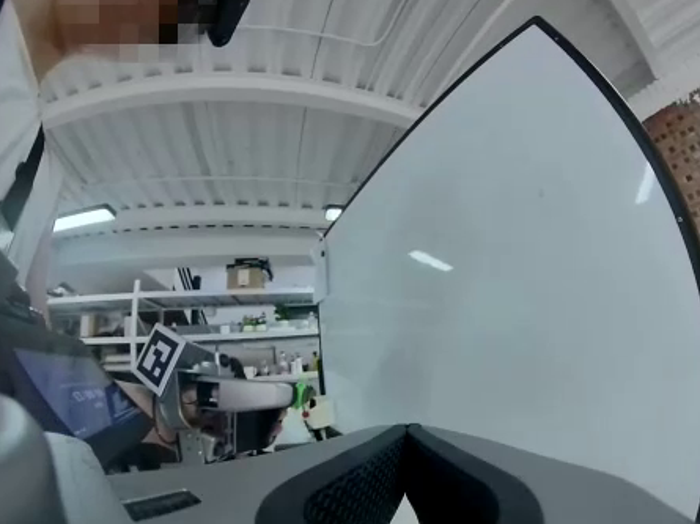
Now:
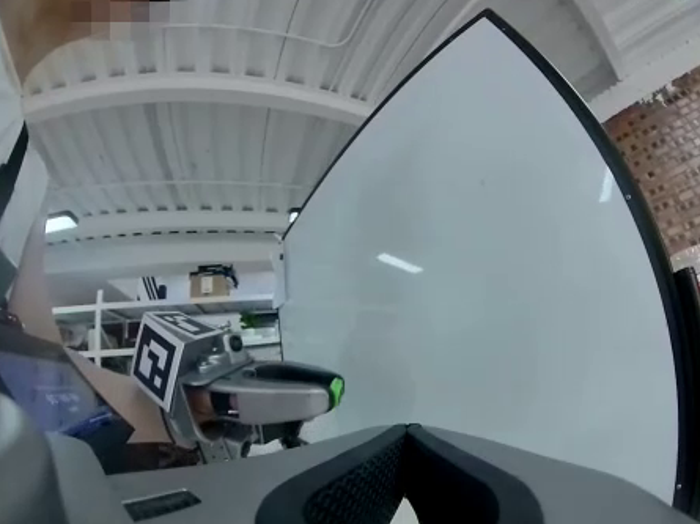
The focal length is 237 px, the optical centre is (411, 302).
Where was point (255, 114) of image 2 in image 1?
[293, 111]
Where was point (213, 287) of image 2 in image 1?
[249, 279]
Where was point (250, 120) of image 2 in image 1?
[288, 118]
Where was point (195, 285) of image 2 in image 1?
[232, 277]
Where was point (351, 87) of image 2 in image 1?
[387, 85]
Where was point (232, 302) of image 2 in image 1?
[266, 295]
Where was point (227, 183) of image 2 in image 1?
[264, 179]
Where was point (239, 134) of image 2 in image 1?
[277, 131]
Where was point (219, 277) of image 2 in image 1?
[255, 270]
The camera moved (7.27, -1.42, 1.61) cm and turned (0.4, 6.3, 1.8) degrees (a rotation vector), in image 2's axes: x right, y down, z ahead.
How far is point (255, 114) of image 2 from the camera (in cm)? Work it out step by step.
In image 1: (293, 111)
Lens distortion: too large to triangulate
Estimated depth: about 157.6 cm
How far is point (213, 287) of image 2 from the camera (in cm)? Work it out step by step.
In image 1: (249, 279)
Lens distortion: too large to triangulate
Estimated depth: about 225.1 cm
